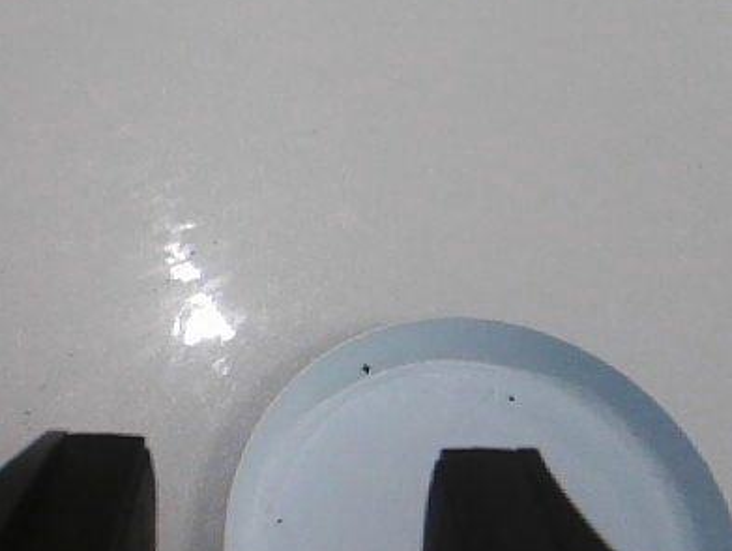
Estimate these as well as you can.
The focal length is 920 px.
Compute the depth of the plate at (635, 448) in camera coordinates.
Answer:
38cm
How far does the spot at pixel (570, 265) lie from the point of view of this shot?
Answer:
42cm
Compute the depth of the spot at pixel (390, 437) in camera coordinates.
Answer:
37cm
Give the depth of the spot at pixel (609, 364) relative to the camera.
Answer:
37cm
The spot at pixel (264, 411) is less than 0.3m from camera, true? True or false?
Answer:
false
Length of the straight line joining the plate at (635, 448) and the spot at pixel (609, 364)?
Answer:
4cm
